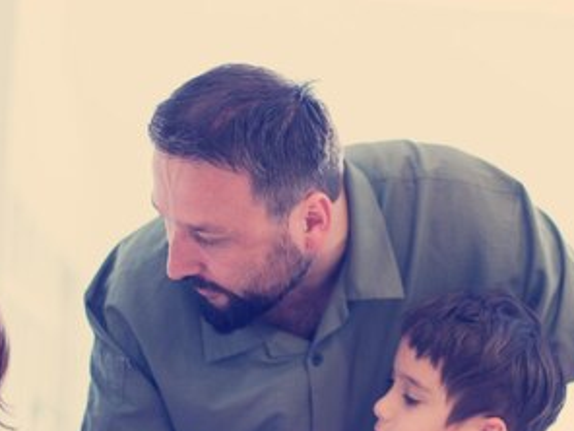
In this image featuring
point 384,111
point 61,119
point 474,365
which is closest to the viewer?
point 474,365

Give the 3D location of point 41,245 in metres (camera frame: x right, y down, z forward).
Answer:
(-0.80, 0.10, 4.67)

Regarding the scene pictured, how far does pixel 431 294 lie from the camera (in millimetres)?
1710

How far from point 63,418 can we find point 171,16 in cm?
182

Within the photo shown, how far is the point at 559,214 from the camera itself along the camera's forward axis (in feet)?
21.4

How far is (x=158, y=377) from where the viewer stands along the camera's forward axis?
5.58 feet

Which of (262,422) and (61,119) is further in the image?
(61,119)

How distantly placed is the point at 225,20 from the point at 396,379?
16.0ft

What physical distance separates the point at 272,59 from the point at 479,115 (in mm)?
988

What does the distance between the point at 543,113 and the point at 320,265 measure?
494cm

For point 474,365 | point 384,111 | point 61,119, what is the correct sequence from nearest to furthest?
point 474,365 < point 61,119 < point 384,111

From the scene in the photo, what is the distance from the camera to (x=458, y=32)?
6.49 meters

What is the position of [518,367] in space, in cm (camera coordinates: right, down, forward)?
(26, 17, 160)

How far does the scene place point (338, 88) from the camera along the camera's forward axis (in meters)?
6.44

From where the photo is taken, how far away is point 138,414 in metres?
1.71

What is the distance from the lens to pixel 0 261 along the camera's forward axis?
3575 mm

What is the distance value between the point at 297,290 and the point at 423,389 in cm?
25

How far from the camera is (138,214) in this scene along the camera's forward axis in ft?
20.4

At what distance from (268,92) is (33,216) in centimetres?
271

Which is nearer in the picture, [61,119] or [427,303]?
[427,303]

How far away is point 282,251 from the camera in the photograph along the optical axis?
1.68m

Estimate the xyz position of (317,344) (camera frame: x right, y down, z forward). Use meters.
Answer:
(0.04, 0.15, 1.68)

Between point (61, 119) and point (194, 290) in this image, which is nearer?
point (194, 290)
